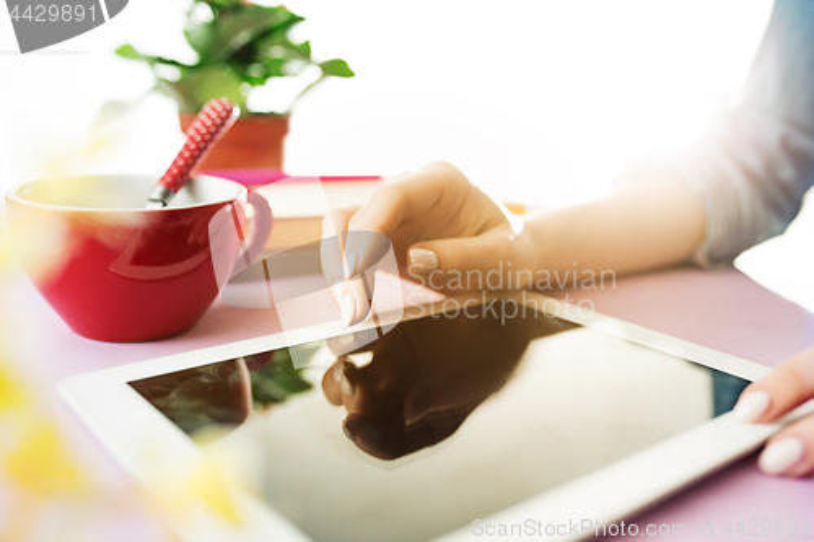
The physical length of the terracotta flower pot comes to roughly 7.6 cm.
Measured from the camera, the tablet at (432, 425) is 25.3 cm away.
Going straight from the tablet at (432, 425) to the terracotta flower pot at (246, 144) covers 35.7 cm.
